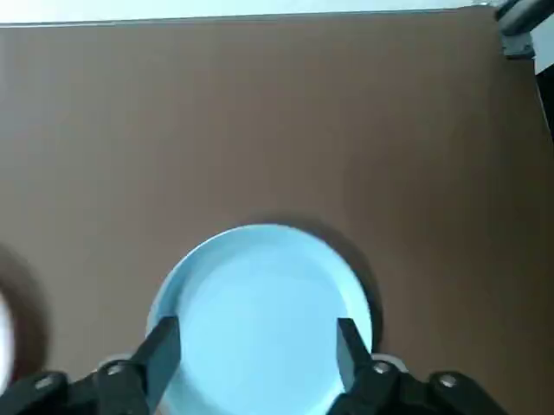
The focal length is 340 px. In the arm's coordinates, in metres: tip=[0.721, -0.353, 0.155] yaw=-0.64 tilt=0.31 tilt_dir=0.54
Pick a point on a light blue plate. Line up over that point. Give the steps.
Light blue plate: pixel (268, 311)
Where the gripper would land: (250, 298)
Error right in the image ≈ 0.016 m
Error up in the image ≈ -0.012 m
Image right, in the arm's axes = (cos(yaw), sin(yaw)) = (cos(-0.64), sin(-0.64)) = (0.802, -0.597)
Image up, in the arm's axes = (-sin(yaw), cos(yaw)) = (0.597, 0.802)
Move = error right × image right + error up × image up = 0.016 × (0.802, -0.597) + (-0.012) × (0.597, 0.802) = (0.006, -0.019) m
Target = tip + move = (0.721, -0.353) + (0.006, -0.019) = (0.727, -0.372) m
Length of the move = √(0.006² + (-0.019)²) = 0.01992 m
Already lined up (within 0.02 m)? 0.01992 < 0.02, so yes
